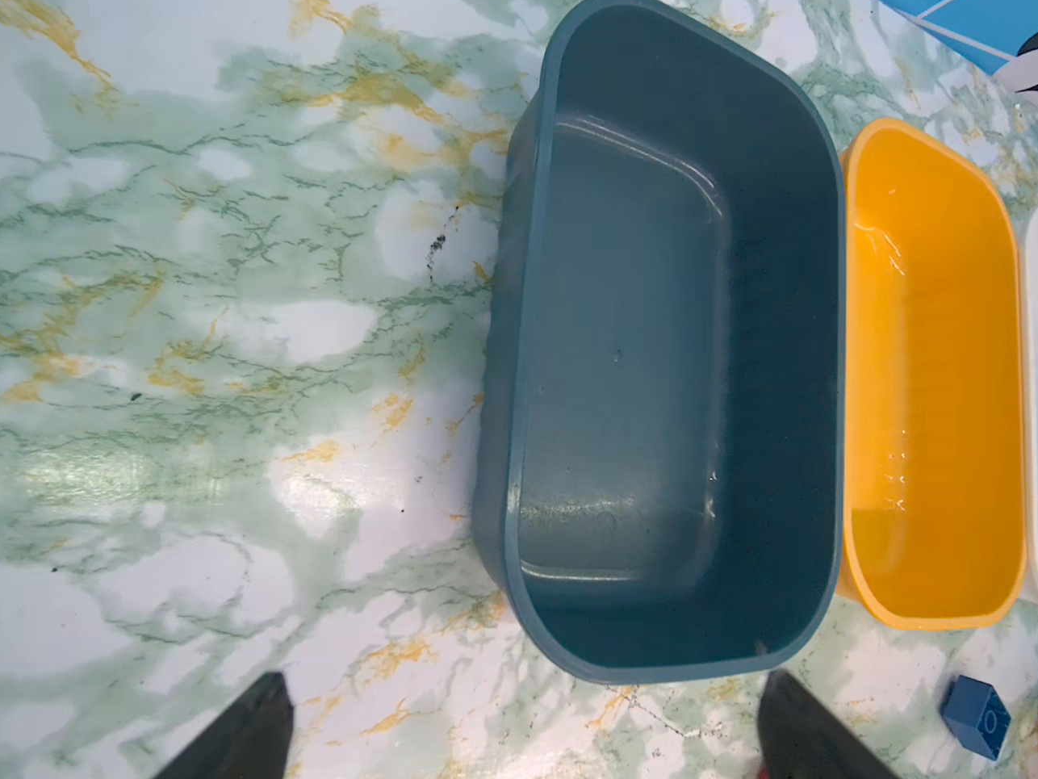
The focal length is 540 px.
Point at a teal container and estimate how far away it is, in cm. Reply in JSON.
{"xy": [636, 317], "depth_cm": 27.8}
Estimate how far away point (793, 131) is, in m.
0.263
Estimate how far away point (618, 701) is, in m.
0.261
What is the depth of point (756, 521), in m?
0.271
